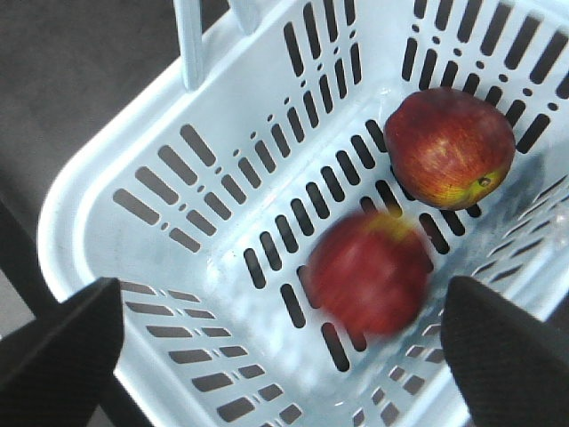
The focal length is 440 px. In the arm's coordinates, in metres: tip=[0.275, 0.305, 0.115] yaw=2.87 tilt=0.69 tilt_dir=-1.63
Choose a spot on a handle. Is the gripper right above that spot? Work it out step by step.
Handle: pixel (188, 51)
Spot straight below the gripper: (330, 328)
Gap right in the picture ≈ -0.054 m
Gap up in the picture ≈ 0.118 m
Picture right, in the arm's axes = (cos(yaw), sin(yaw)) = (cos(2.87), sin(2.87)) = (-0.963, 0.268)
Picture up, in the arm's axes = (-sin(yaw), cos(yaw)) = (-0.268, -0.963)
Move = gap right × picture right + gap up × picture up = -0.054 × (-0.963, 0.268) + 0.118 × (-0.268, -0.963) = (0.020, -0.128) m
Goal = tip + move = (0.275, 0.305) + (0.020, -0.128) = (0.295, 0.177) m
Length of the move = √(0.020² + (-0.128)²) = 0.130 m
Lined up (within 0.02 m)? 0.130 ≥ 0.02, so no
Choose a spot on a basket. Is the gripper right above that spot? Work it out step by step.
Basket: pixel (202, 197)
Spot straight below the gripper: (330, 328)
Gap right in the picture ≈ -0.078 m
Gap up in the picture ≈ 0.080 m
Picture right, in the arm's axes = (cos(yaw), sin(yaw)) = (cos(2.87), sin(2.87)) = (-0.963, 0.268)
Picture up, in the arm's axes = (-sin(yaw), cos(yaw)) = (-0.268, -0.963)
Move = gap right × picture right + gap up × picture up = -0.078 × (-0.963, 0.268) + 0.080 × (-0.268, -0.963) = (0.054, -0.098) m
Goal = tip + move = (0.275, 0.305) + (0.054, -0.098) = (0.329, 0.207) m
Length of the move = √(0.054² + (-0.098)²) = 0.112 m
Lined up (within 0.02 m)? 0.112 ≥ 0.02, so no
